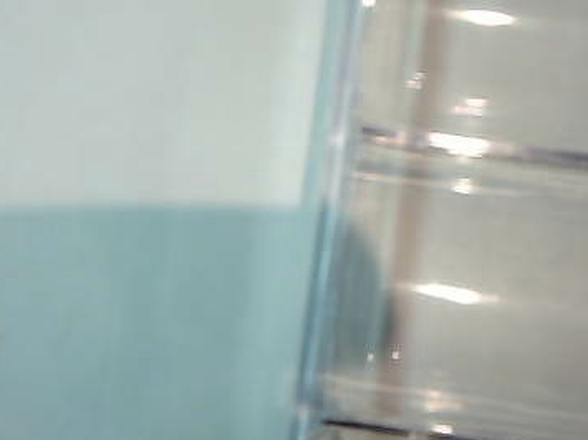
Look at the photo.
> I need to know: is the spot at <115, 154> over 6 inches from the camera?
no
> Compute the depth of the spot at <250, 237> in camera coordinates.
4.7 inches
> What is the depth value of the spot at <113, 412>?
4.7 inches
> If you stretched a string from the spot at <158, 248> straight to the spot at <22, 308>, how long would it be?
0.9 inches
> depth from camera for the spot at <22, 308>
4.8 inches
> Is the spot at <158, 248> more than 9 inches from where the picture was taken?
no
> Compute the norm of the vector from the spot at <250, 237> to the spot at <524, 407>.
2.0 inches
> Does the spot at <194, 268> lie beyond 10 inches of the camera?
no
